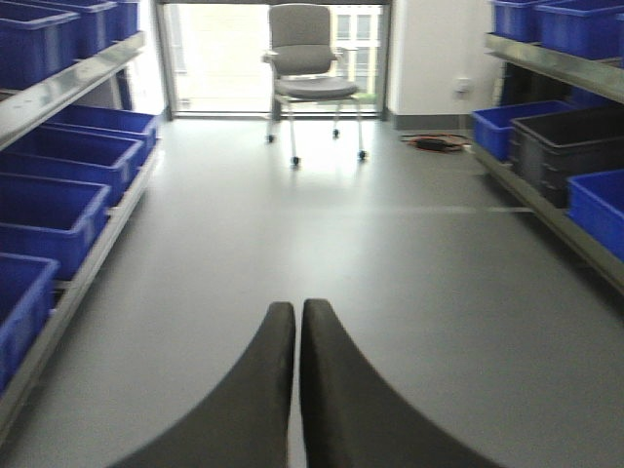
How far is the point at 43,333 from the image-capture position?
1.21 metres

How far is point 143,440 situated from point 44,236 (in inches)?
24.61

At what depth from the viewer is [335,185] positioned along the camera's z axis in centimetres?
259.2

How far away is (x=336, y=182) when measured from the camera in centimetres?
262.0

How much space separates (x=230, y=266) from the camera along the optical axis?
187.4 cm

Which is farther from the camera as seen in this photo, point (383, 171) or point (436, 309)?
point (383, 171)

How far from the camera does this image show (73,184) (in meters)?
1.63

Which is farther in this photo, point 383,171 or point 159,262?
point 383,171

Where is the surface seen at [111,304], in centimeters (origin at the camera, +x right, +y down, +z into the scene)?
(-65.3, 32.0, 167.2)

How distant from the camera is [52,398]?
1.30 metres

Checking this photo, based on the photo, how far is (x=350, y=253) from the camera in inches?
77.19

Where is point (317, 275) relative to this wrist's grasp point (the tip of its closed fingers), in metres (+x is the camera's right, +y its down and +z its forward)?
(0.063, 0.209, 1.694)

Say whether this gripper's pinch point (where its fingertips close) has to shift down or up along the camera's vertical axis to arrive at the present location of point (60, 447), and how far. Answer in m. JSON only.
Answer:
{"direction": "down", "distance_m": 0.536}

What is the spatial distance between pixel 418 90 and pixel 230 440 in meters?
3.72

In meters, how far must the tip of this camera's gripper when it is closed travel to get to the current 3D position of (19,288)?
1.29

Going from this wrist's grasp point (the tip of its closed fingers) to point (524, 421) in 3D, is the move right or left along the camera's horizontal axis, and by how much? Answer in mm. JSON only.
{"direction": "right", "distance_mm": 559}

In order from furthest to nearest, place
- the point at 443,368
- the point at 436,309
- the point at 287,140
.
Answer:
the point at 287,140 → the point at 436,309 → the point at 443,368

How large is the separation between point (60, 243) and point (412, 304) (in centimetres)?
112.5

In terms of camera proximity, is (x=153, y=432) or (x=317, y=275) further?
(x=317, y=275)

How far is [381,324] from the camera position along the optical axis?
1566 millimetres

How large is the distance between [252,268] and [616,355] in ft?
3.97

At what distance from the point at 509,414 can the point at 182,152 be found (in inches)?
96.90

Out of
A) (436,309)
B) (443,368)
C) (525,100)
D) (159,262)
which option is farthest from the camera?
(525,100)

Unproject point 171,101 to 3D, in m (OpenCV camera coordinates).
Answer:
(-1.006, -0.858, 3.750)

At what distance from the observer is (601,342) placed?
145.3cm

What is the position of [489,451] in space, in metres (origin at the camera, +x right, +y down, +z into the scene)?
(0.449, 0.570, 1.150)

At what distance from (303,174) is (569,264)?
1419 millimetres
